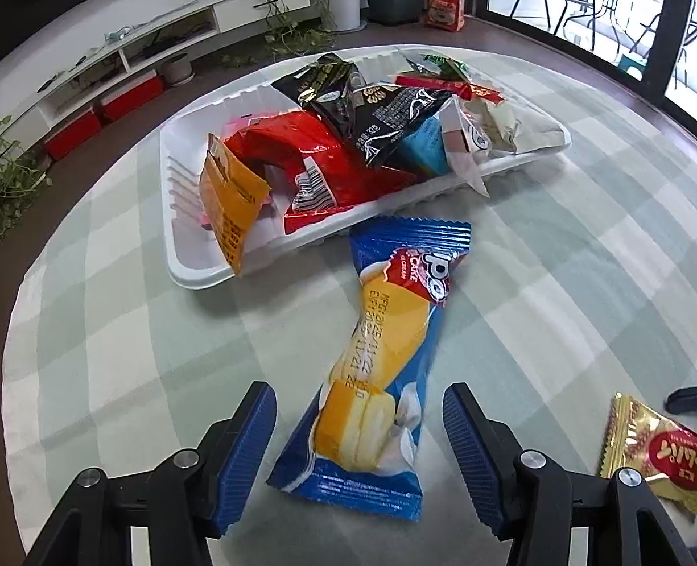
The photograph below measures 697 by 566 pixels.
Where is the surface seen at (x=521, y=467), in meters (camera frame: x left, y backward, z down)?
(-0.040, -0.066, 0.042)

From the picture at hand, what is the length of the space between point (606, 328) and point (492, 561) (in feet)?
0.398

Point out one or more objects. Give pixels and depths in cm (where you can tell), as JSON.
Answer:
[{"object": "long blue cake packet", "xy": [387, 346], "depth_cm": 12.5}, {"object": "white tray", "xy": [199, 269]}, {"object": "round table", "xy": [569, 289], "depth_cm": 15.4}, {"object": "orange packet", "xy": [230, 203]}, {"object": "red bag", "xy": [313, 158], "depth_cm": 17.6}]

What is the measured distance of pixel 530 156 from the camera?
0.186 meters

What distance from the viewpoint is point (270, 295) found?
176mm

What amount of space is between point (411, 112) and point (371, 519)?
7.16 inches

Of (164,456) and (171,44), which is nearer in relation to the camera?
(164,456)

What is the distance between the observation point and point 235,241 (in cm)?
14.9

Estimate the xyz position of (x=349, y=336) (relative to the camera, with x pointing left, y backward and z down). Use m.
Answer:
(0.000, -0.159, 0.024)

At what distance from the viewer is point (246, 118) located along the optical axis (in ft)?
0.932

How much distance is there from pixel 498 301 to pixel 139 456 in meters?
0.189

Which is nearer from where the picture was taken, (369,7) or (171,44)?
(171,44)

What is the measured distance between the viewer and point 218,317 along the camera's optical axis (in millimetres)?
172

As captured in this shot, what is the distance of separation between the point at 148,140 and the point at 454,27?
2.325m

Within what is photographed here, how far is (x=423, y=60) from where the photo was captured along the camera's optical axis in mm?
267

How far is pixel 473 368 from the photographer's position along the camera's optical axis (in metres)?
0.140

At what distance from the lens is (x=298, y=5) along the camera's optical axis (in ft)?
5.295
